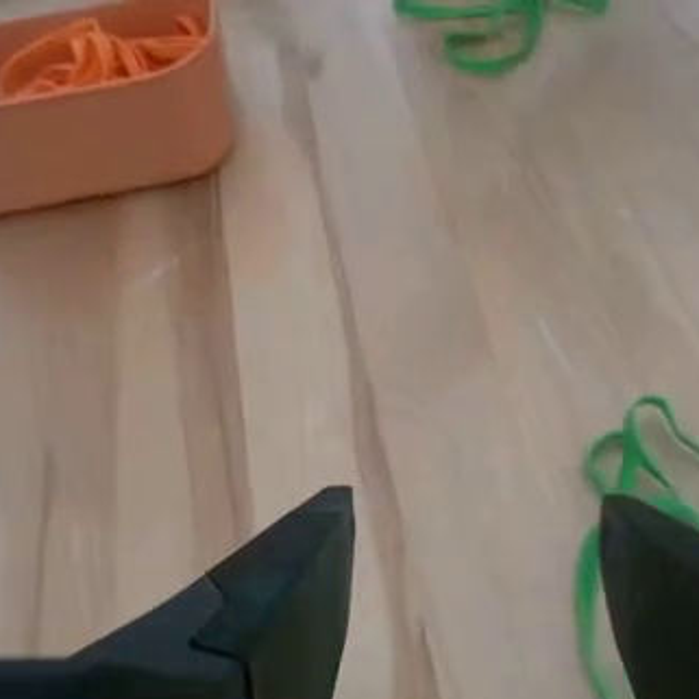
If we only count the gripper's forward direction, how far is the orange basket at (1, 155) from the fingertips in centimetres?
20.2cm
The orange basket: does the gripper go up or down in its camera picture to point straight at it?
up
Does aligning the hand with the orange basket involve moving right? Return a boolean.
false
